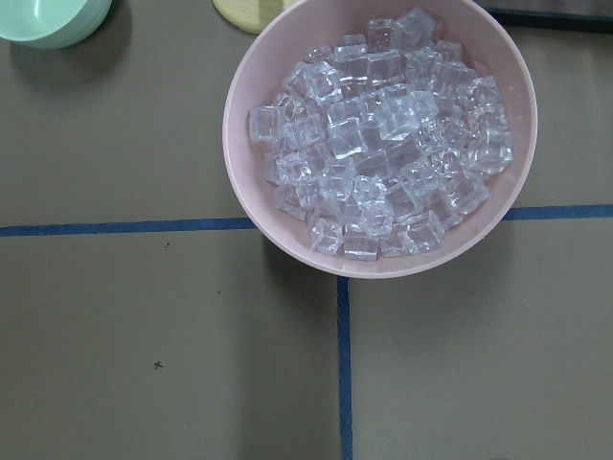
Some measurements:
**Question:** Say how far point (x=348, y=180) is from point (x=54, y=438). I need it in centimetres. No need to be exact. Format: JSON
**Answer:** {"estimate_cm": 35}

**Question:** What distance separates point (x=317, y=421) from point (x=28, y=91) (centimetres)? No need to be exact. Format: JSON
**Answer:** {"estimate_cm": 42}

**Question:** Check whether the distance from the camera to point (x=28, y=91) is below 20 centimeters. Format: JSON
**Answer:** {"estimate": false}

**Question:** How far is point (x=317, y=421) from where the picture was taken (centimetres)? No need to be exact. Format: JSON
**Answer:** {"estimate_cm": 37}

**Question:** If I drew a straight line from point (x=517, y=329) to point (x=91, y=85), how long would it be (centimetres)? No need to be exact. Format: JSON
**Answer:** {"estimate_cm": 44}

**Question:** Depth estimate for point (x=517, y=329), please. I need it in centimetres. No need to be exact. Format: JSON
**Answer:** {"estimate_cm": 35}

**Question:** In this picture, how far from the camera is point (x=54, y=438) (centimetres)? No need to be exact. Format: JSON
**Answer:** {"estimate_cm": 40}

